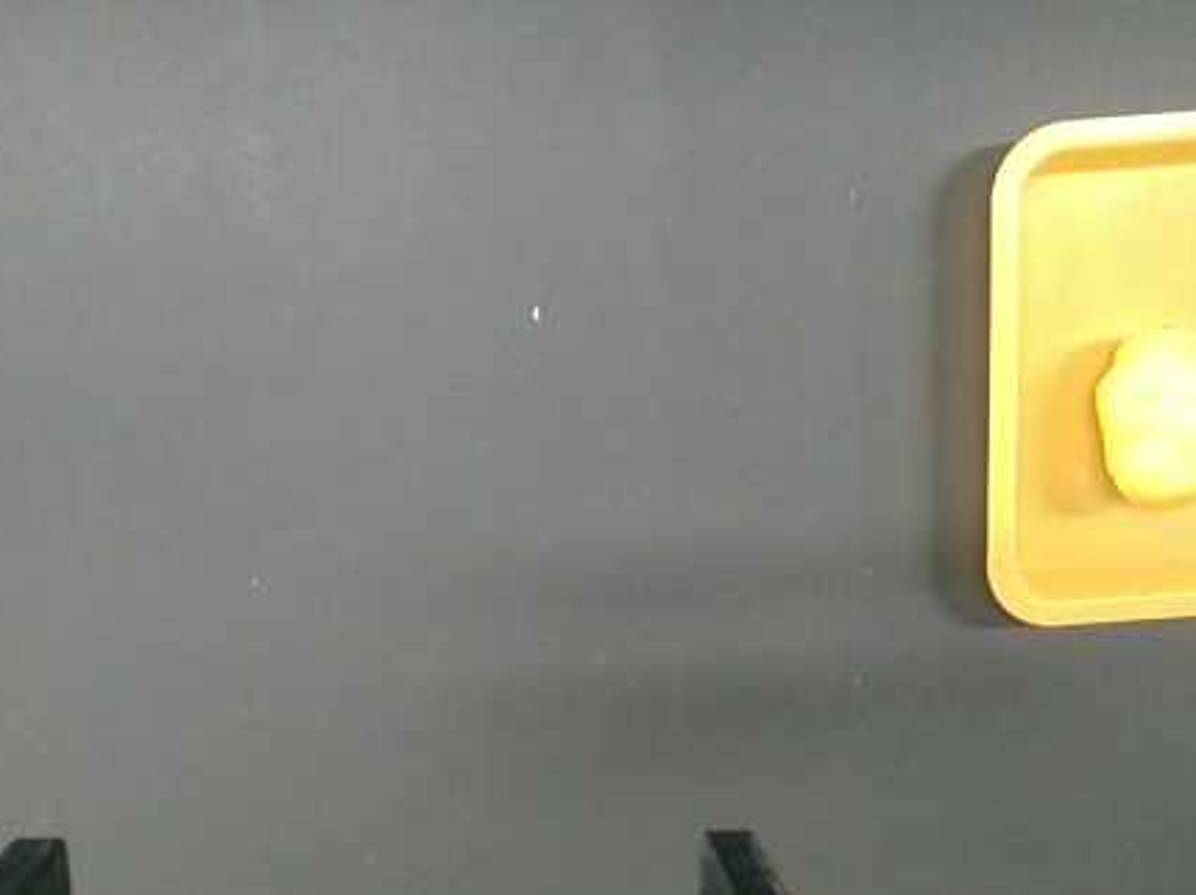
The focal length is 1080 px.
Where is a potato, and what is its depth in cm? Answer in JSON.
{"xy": [1172, 416], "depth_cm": 54.2}
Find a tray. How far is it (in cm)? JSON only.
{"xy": [1049, 375], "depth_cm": 58.7}
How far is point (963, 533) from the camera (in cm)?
60.9
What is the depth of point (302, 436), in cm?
60.7
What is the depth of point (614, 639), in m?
0.626
